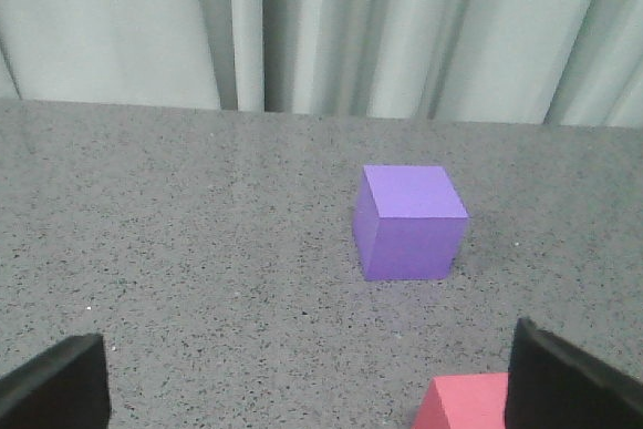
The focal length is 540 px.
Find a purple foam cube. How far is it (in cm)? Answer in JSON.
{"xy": [411, 216], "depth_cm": 35.7}
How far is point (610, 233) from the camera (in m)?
0.46
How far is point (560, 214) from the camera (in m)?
0.47
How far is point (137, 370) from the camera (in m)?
0.32
